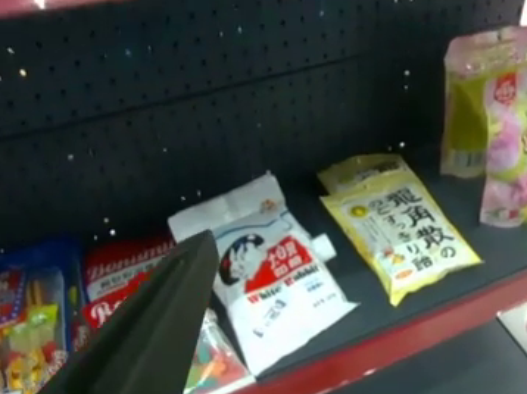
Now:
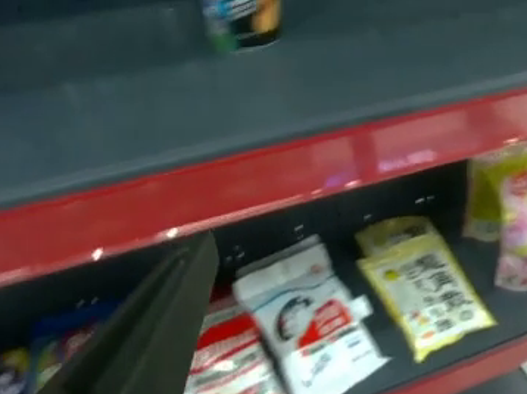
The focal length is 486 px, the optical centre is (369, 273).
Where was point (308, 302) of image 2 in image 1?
[259, 240]
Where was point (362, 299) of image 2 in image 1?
[325, 238]
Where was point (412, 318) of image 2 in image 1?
[385, 256]
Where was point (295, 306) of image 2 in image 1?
[243, 245]
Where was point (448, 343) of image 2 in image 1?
[427, 283]
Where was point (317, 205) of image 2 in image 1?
[270, 137]
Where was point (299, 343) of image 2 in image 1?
[248, 286]
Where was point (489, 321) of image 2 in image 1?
[474, 258]
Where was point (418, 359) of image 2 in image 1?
[393, 303]
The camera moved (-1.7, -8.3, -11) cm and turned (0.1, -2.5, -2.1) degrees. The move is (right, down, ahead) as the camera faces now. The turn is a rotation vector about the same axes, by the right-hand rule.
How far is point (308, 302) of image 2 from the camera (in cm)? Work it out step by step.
Match in image 1: (259, 240)
Lens distortion: small
Without the rotation = (259, 240) rotated by (-0.1, 2.5, 2.1) degrees = (282, 238)
Parallax in y = 238 − 302 = -64 px
Pixels from centre = 238 − 273 = -35 px
Depth = (focal length × move down − pixels from centre × move ahead) ÷ parallax = (486 × (-8.3) − (-35) × (-11)) ÷ (-64) = (-4033.8 − 385) ÷ (-64) = -4418.8 ÷ (-64) = 69.0 cm
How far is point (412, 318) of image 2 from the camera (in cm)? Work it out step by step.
Match in image 1: (385, 256)
Lens distortion: small
Without the rotation = (385, 256) rotated by (-0.1, 2.5, 2.1) degrees = (407, 258)
Parallax in y = 258 − 318 = -60 px
Pixels from centre = 258 − 273 = -15 px
Depth = (focal length × move down − pixels from centre × move ahead) ÷ parallax = (486 × (-8.3) − (-15) × (-11)) ÷ (-60) = (-4033.8 − 165) ÷ (-60) = -4198.8 ÷ (-60) = 70.0 cm
